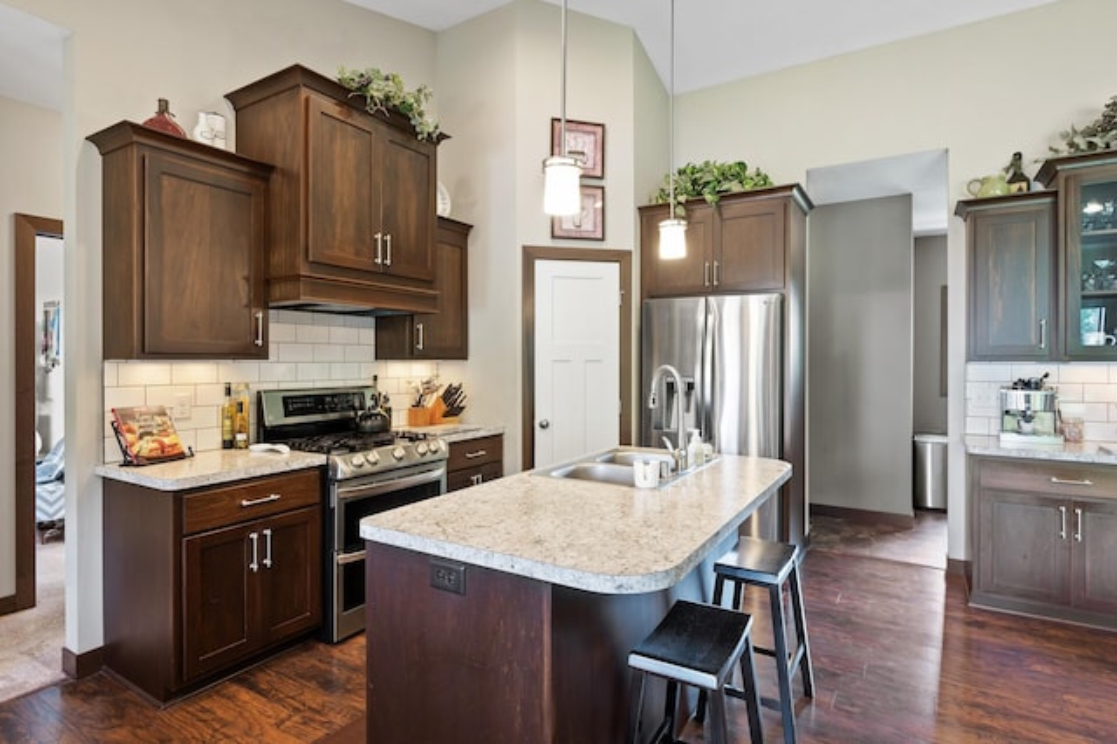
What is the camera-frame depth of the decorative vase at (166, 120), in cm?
273.4
